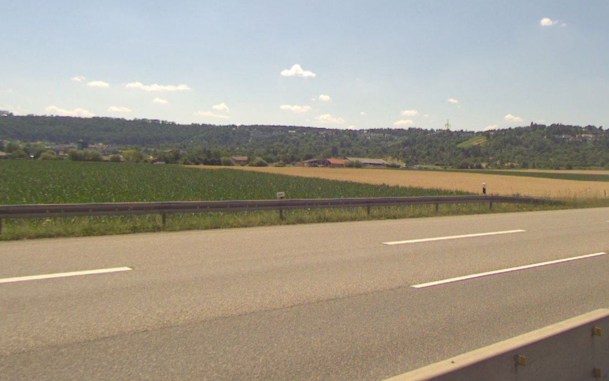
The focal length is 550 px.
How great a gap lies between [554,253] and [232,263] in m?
6.53

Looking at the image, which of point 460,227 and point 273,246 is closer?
point 273,246

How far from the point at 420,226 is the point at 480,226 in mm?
1857

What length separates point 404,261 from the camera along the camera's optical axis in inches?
387

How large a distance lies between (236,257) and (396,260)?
116 inches

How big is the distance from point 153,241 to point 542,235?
9.89 meters

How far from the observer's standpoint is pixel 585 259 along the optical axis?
1018cm

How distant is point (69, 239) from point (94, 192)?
30.5 metres

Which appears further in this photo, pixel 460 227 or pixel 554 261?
pixel 460 227

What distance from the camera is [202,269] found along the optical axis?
29.7 feet

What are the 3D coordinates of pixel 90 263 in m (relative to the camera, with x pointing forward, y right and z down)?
(9.51, -3.59, 1.19)

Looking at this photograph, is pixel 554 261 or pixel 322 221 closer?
pixel 554 261

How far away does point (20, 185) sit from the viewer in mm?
45282

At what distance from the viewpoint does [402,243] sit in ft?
41.1

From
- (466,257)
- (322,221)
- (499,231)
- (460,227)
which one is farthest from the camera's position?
(322,221)

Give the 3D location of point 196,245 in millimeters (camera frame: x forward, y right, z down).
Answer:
(11933, -2291, 1128)

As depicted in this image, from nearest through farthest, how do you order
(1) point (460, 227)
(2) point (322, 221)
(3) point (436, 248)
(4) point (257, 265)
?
(4) point (257, 265) → (3) point (436, 248) → (1) point (460, 227) → (2) point (322, 221)

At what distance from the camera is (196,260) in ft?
32.1

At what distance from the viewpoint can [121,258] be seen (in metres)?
10.0

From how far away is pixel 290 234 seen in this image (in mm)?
14348

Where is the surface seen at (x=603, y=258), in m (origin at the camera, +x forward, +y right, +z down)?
(10.17, 5.71, 1.26)

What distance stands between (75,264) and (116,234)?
4.80 metres

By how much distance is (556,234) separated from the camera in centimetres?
1448
